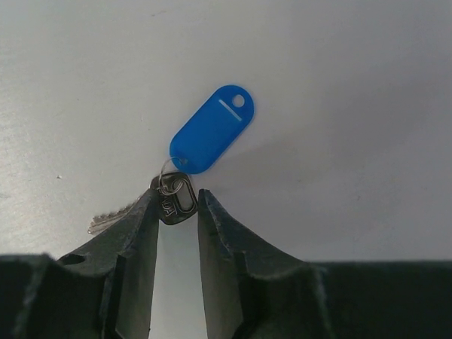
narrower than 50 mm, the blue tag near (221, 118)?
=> yes
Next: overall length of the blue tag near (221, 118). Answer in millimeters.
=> 50
